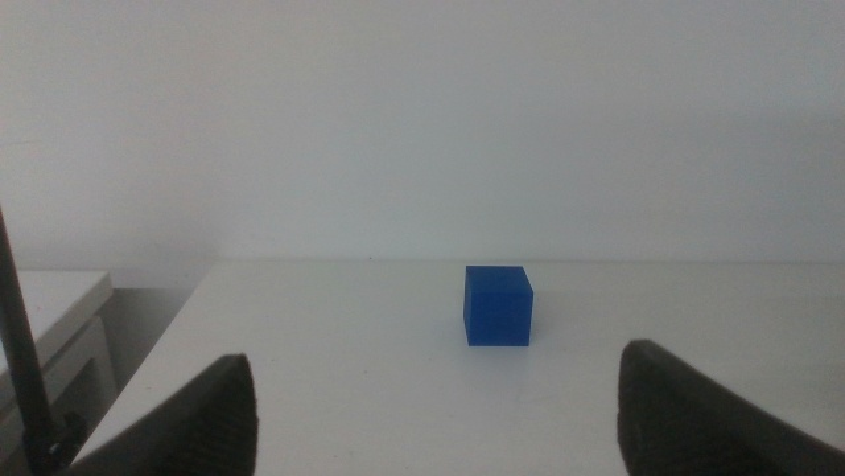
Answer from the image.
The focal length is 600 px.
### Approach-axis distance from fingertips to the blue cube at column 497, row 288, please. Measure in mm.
337 millimetres

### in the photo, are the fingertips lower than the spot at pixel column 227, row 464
no

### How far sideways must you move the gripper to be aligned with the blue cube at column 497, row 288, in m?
0.057 metres to the right

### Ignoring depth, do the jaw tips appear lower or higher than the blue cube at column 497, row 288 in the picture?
lower

